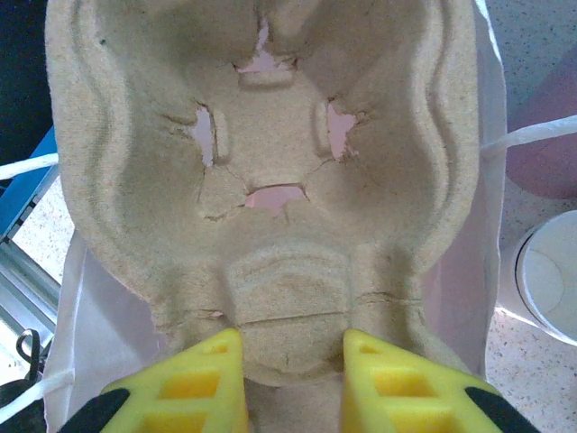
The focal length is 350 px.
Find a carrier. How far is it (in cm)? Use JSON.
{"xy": [262, 135], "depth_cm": 12.1}
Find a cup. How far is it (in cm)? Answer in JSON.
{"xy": [547, 282], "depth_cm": 31.4}
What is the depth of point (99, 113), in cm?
7.9
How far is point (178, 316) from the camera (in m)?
0.093
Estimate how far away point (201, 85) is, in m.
0.114
